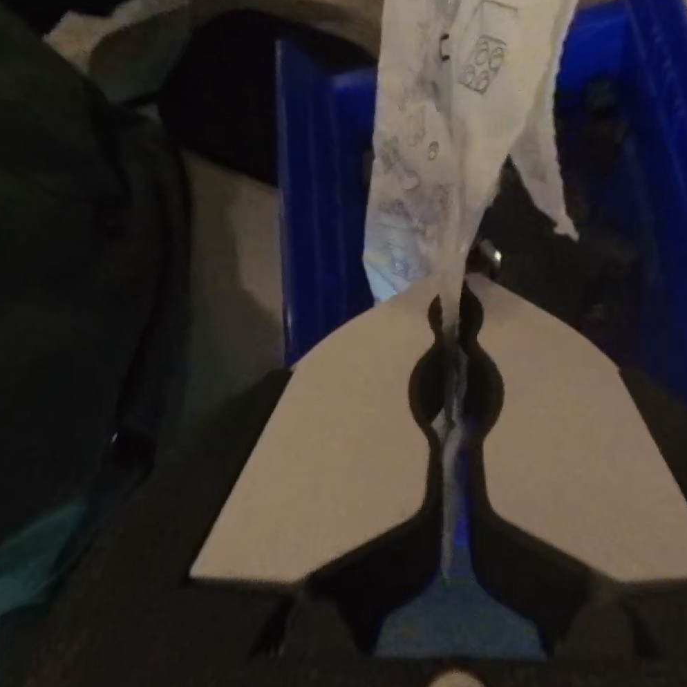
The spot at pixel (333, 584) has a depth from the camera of 6.7 cm.
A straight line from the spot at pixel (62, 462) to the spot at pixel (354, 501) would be 36.3 cm long.
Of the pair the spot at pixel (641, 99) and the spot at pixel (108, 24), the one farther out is the spot at pixel (108, 24).
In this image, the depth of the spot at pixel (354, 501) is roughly 7.5 cm.
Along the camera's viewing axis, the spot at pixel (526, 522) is 6.8 cm out.
